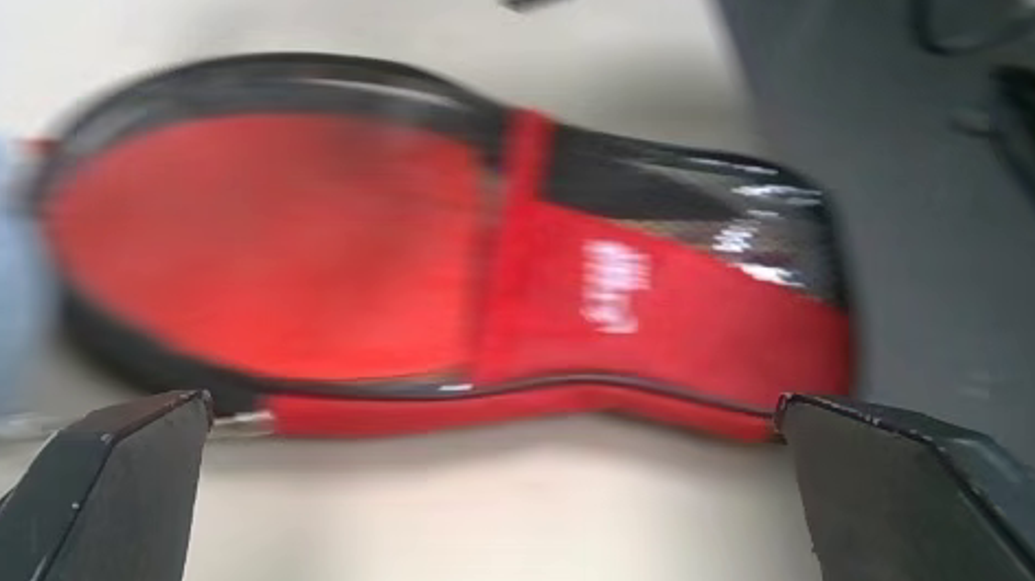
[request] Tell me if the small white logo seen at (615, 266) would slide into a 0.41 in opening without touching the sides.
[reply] no
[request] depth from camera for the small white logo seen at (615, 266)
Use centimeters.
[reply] about 28.0 cm
